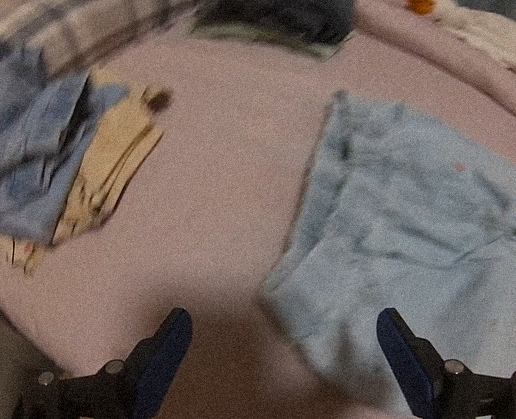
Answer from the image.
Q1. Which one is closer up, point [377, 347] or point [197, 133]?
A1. Point [377, 347]

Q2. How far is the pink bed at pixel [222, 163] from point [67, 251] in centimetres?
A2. 14.5 centimetres

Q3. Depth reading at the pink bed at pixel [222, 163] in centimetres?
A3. 22.0 centimetres

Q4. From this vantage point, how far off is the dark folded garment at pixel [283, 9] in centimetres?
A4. 30.6 centimetres

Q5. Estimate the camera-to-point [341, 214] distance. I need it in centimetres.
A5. 17.7 centimetres

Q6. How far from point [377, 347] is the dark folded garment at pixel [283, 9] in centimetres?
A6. 40.8 centimetres

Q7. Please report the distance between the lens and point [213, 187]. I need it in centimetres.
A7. 20.6 centimetres

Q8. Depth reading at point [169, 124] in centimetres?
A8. 24.5 centimetres

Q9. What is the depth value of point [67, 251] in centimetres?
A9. 16.9 centimetres

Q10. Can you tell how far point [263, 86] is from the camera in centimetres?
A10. 29.1 centimetres

